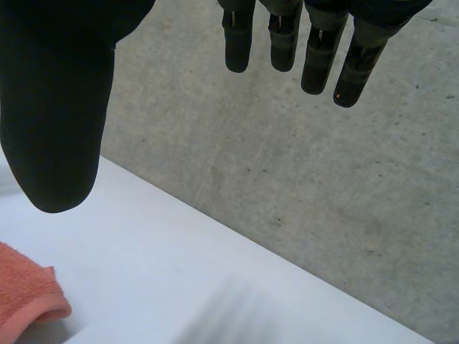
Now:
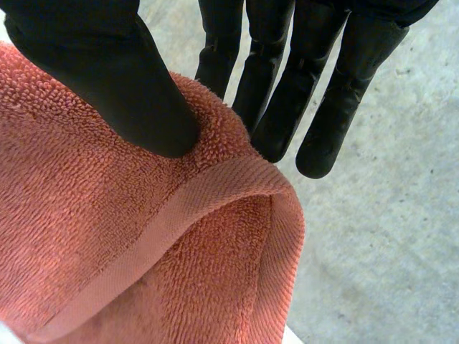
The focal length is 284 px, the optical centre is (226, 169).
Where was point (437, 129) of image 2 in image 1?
[411, 45]
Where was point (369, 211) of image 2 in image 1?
[369, 142]
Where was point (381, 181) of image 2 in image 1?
[372, 111]
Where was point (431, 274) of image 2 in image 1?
[443, 184]
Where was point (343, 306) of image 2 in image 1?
[369, 242]
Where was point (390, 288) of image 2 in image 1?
[409, 210]
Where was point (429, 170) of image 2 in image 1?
[414, 86]
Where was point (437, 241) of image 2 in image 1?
[441, 151]
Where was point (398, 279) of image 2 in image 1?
[414, 199]
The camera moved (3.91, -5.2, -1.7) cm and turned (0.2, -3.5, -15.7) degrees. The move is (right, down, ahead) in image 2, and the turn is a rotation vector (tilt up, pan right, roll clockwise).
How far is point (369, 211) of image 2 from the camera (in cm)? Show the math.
Same point in image 1: (369, 142)
Lens distortion: small
Corrected for the turn = (369, 142) rotated by (-0.2, 3.5, 15.7) degrees = (393, 186)
Disparity in y = 186 - 211 = -25 px
Pixels from centre = 186 - 169 = 17 px
Depth = (focal length × move down - pixels from centre × move ahead) / disparity = (284 × (-5.2) - 17 × (-1.7)) / (-25) = (-1476.8 - (-28.9)) / (-25) = -1447.9 / (-25) = 57.9 cm
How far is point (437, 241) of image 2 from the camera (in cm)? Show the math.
Same point in image 1: (441, 151)
Lens distortion: small
Corrected for the turn = (441, 151) rotated by (-0.2, 3.5, 15.7) degrees = (466, 215)
Disparity in x = 466 - 437 = 29 px
Pixels from centre = 466 - 226 = 240 px
Depth = (focal length × move right - pixels from centre × move ahead) / disparity = (284 × 3.91 - 240 × (-1.7)) / 29 = (1110.44 - (-408)) / 29 = 1518.44 / 29 = 52.4 cm
